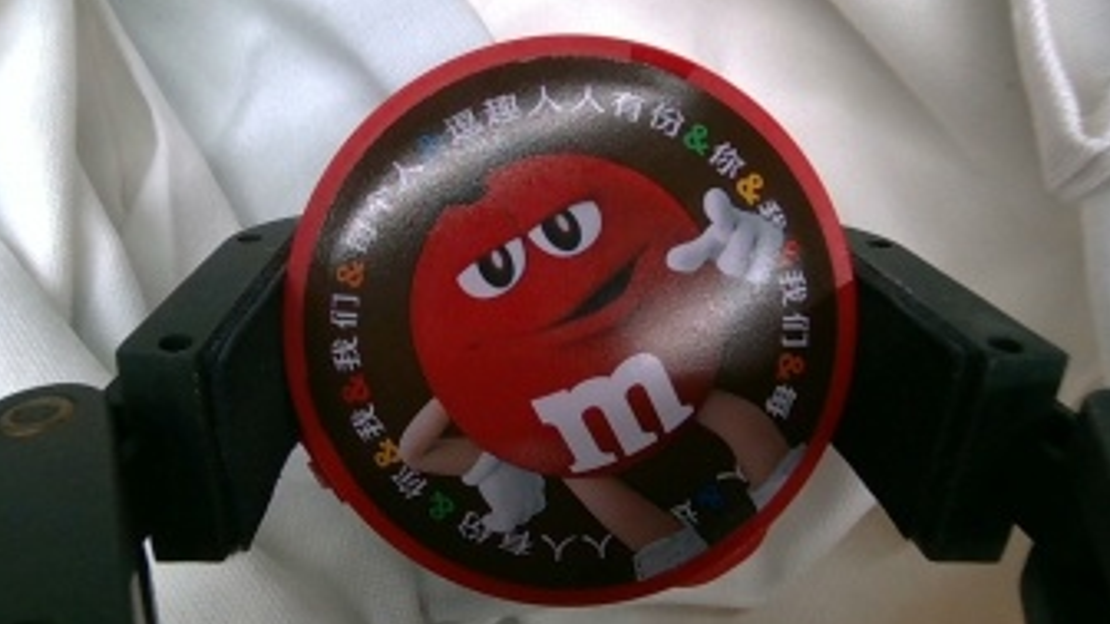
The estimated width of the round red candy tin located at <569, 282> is 6.2 cm.
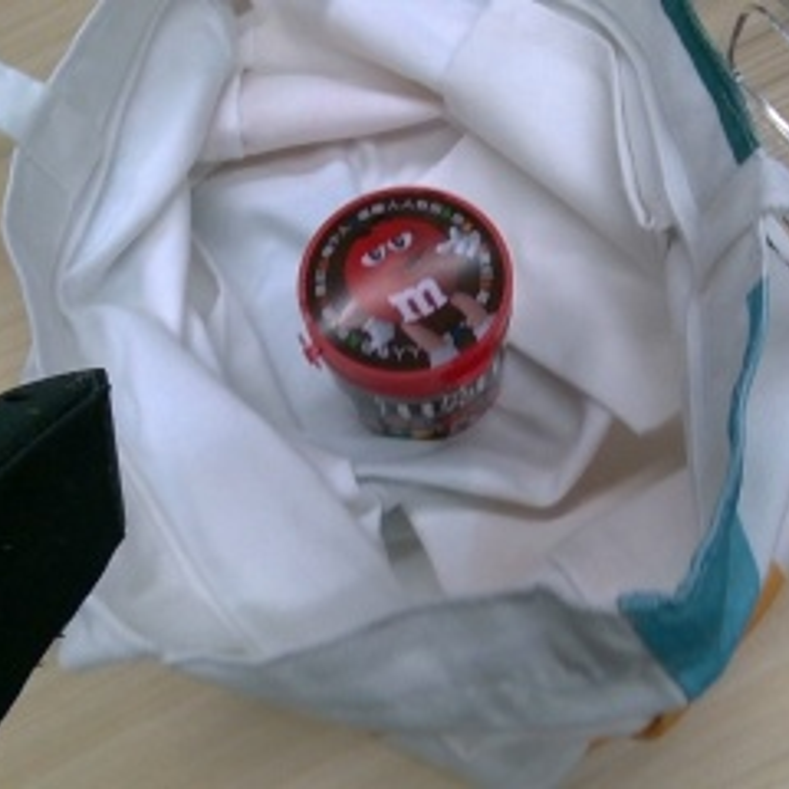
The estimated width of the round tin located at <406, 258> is 6.1 cm.
